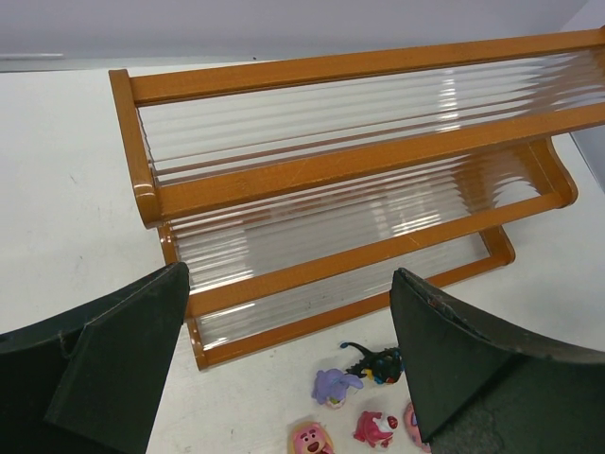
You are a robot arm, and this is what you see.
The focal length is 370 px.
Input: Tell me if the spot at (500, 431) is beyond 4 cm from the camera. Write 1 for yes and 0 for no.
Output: 1
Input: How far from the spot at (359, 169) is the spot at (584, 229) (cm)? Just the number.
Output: 62.0
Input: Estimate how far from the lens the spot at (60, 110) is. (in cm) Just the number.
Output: 53.4
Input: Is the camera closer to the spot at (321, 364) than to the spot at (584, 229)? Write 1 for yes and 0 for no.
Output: 1
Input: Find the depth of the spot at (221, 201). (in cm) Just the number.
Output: 22.8
